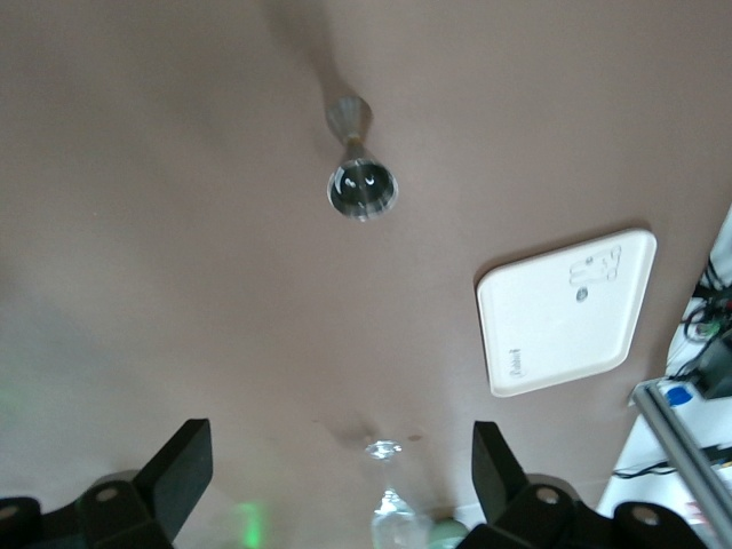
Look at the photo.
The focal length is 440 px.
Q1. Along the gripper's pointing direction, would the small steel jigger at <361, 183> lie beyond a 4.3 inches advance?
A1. Yes

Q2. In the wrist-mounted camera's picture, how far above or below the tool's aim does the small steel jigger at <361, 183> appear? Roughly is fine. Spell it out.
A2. Five inches up

